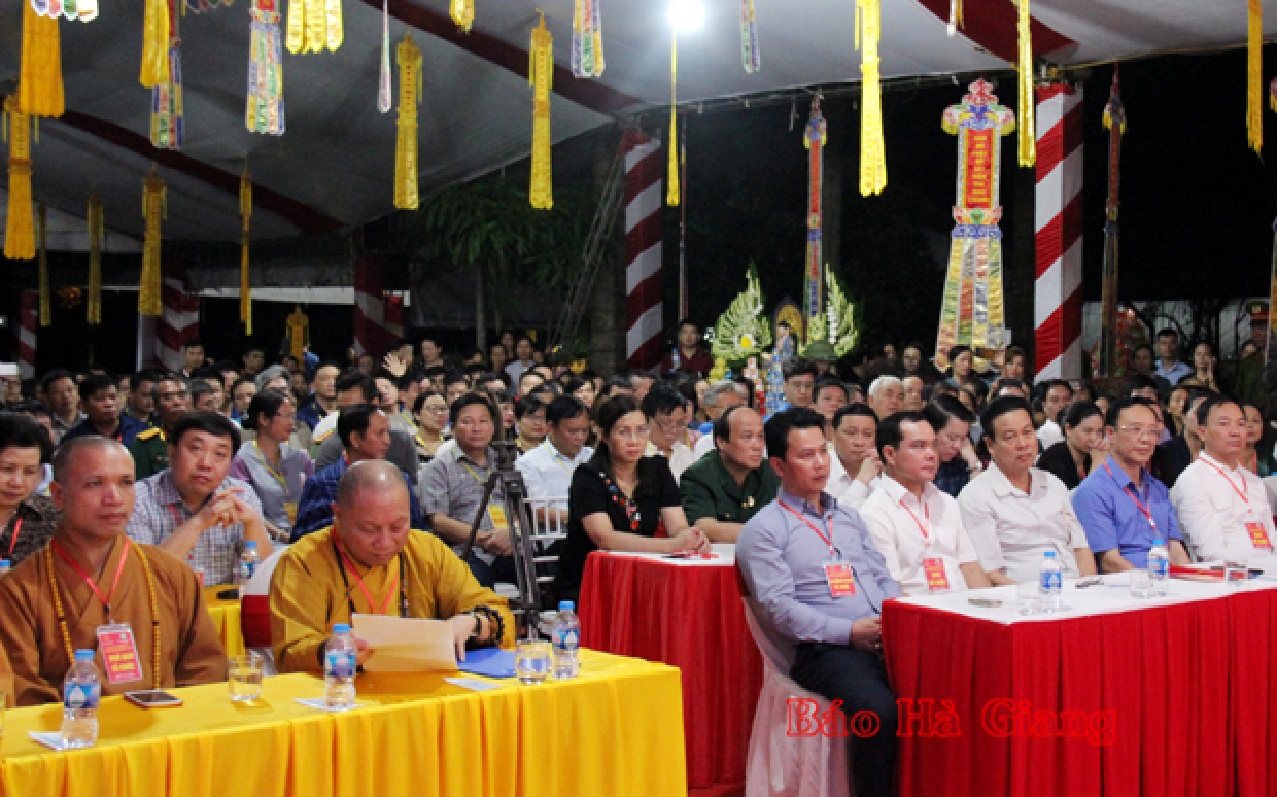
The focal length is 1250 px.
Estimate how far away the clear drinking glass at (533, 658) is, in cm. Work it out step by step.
Edges: (533, 638), (533, 683)
Actual span: about 8.8 cm
Span in the image = 683 - 638 = 45 px
Depth = focal length * actual span / span in the image = 1250 * 8.8 / 45 = 244.4 cm
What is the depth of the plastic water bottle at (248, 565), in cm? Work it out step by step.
Edges: (256, 541), (241, 591)
Actual span: about 15.0 cm
Span in the image = sqrt((256 - 241)^2 + (591 - 541)^2) = 52 px
Depth = focal length * actual span / span in the image = 1250 * 15.0 / 52 = 360.6 cm
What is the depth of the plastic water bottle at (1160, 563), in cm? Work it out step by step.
Edges: (1158, 538), (1158, 596)
Actual span: about 15.1 cm
Span in the image = 596 - 538 = 58 px
Depth = focal length * actual span / span in the image = 1250 * 15.1 / 58 = 325.4 cm
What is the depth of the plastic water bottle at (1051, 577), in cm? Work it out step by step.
Edges: (1050, 549), (1050, 612)
Actual span: about 15.3 cm
Span in the image = 612 - 549 = 63 px
Depth = focal length * actual span / span in the image = 1250 * 15.3 / 63 = 303.6 cm
